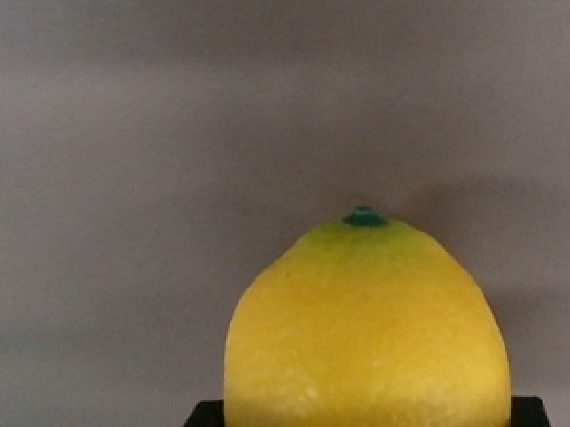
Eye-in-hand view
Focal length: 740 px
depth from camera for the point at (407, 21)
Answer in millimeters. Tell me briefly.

155 mm, roughly.

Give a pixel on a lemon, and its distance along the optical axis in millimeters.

(367, 418), 131 mm

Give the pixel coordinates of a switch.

The camera can't see the switch from here.

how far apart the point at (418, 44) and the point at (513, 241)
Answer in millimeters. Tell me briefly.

Straight line: 53 mm.

